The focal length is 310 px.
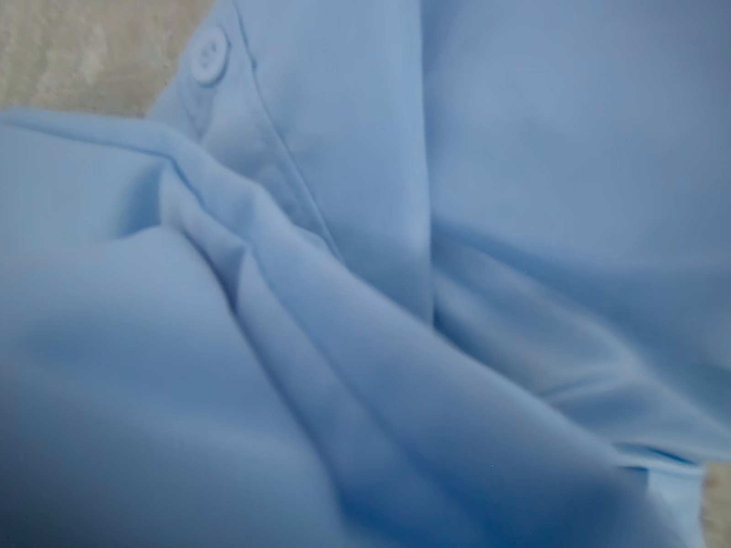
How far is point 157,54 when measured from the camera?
12.2cm

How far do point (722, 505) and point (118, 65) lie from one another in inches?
11.39

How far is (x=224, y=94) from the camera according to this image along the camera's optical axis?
0.108 m

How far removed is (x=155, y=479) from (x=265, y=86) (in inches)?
4.31

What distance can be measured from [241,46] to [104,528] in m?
0.134

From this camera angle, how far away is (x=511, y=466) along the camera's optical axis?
80mm

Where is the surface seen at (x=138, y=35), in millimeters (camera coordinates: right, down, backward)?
(-90, -89, -123)

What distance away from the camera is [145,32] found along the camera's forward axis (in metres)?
0.123

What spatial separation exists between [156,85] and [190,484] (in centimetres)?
13.4

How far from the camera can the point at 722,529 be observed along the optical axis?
12.0 cm

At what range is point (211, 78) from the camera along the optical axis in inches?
4.33

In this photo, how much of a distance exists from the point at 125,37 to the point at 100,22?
11 mm

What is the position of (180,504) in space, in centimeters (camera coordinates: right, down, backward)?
(-4.6, 5.3, -7.5)

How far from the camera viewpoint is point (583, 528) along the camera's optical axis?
6.7cm

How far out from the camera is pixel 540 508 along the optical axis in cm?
7.7

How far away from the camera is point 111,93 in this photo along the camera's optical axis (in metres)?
0.122

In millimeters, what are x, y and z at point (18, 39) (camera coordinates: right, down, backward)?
(-138, -87, -122)
